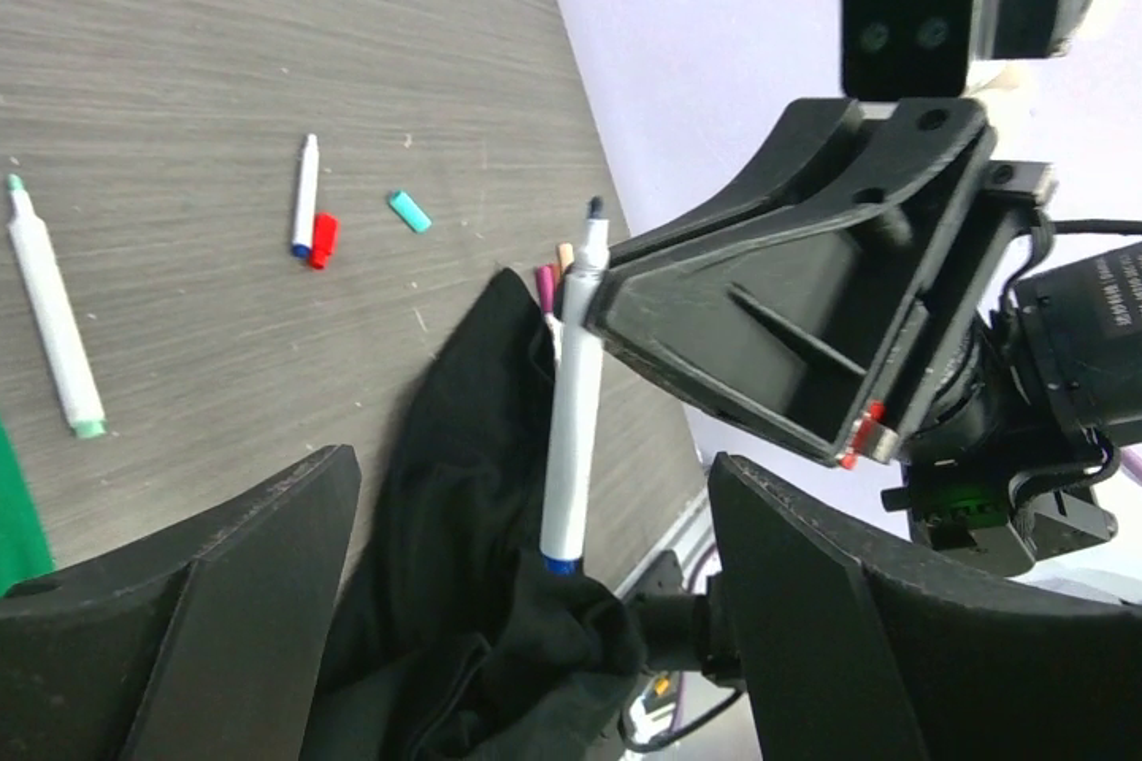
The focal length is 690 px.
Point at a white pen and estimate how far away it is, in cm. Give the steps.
Position in the image: (29, 233)
Edge pixels: (10, 175), (92, 437)
Apparent size = sqrt((92 - 10)^2 + (437 - 175)^2) = 275 px
Physical size: about 11.4 cm
Distance = focal length * physical size / apparent size = 690 * 11.4 / 275 = 28.6 cm
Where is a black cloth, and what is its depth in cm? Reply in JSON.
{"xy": [459, 650], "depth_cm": 33.7}
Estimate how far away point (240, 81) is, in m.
0.39
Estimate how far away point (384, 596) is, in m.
0.37
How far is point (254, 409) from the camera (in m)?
0.35
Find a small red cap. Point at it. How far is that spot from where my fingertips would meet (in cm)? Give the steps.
Where the fingertips would meet: at (529, 467), depth: about 14.9 cm
Small red cap: at (324, 225), depth: about 40.3 cm
Forward = object depth - fingertip depth = 40.3 - 14.9 = 25.4 cm
Right of the fingertips: about -12.5 cm
Down from the fingertips: about -11.1 cm
Total distance = sqrt(forward^2 + right^2 + down^2) = sqrt(25.4^2 + (-12.5)^2 + (-11.1)^2) = 30.4 cm
